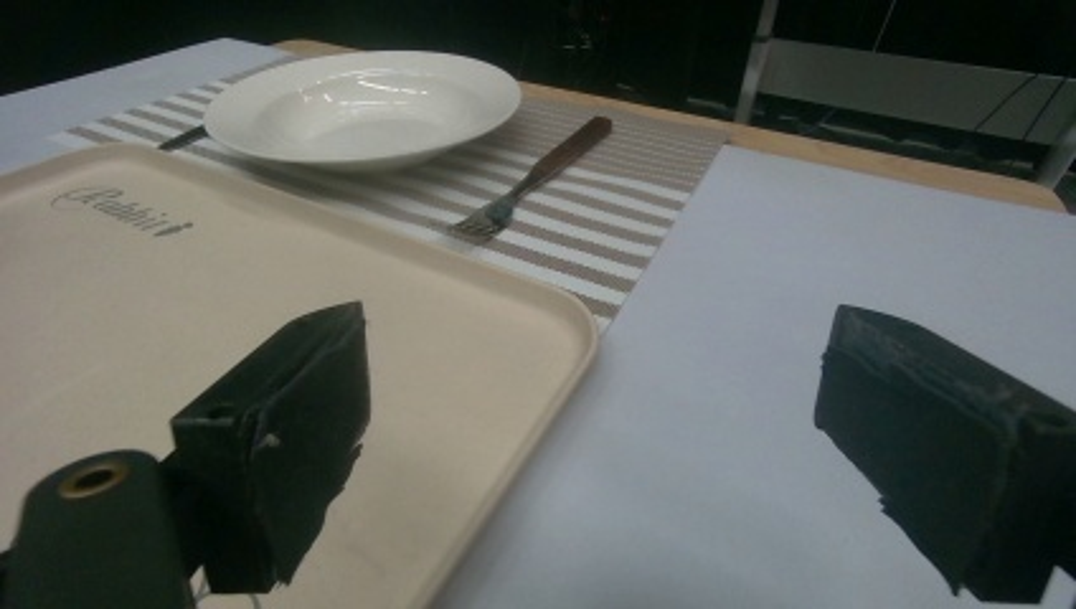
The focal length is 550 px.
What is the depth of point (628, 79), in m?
1.98
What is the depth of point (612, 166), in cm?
38.2
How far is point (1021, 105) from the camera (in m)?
1.29
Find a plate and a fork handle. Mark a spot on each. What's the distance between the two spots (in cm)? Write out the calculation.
Plate: at (356, 110), depth ~ 43.5 cm
Fork handle: at (595, 130), depth ~ 40.6 cm
Gap across the image ~ 18.7 cm
Depth gap = 43.5 - 40.6 = 2.9 cm
Total distance = sqrt(gap across the image**2 + depth gap**2) = sqrt(18.7**2 + 2.9**2) = 18.9 cm
